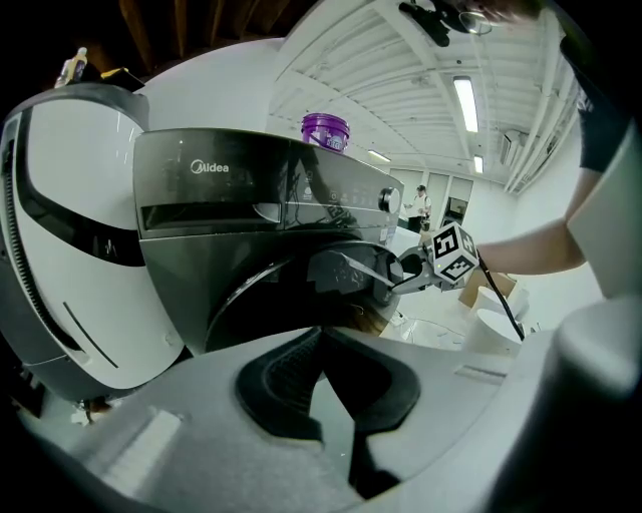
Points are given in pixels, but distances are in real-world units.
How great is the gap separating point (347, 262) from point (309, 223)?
0.336 ft

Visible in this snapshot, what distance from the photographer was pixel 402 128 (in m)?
2.582

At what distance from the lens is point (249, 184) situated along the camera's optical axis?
0.553 ft

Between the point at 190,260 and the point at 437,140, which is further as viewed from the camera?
the point at 437,140

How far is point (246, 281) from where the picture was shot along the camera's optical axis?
8.22 inches

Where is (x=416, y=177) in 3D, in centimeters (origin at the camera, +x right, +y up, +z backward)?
(353.4, 285.1, -465.9)

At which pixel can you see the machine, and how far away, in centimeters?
[250, 190], 17.2 centimeters

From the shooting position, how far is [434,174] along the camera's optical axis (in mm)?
4198

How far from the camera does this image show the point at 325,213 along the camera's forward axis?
0.252 meters

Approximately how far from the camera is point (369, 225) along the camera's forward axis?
1.116ft

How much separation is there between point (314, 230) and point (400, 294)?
0.807 ft

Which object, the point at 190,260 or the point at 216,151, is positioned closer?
the point at 216,151

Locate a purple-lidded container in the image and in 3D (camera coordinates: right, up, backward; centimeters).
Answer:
[326,129], at (1.8, 37.5, -37.5)

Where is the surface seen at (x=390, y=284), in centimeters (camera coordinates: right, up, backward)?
(16.6, -6.8, -33.6)

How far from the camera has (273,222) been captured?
20.8cm

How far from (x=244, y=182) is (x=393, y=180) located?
349mm

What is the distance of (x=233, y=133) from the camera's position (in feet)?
0.434

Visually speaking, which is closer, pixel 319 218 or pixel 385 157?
pixel 319 218

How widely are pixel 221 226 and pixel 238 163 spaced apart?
8.1 centimetres
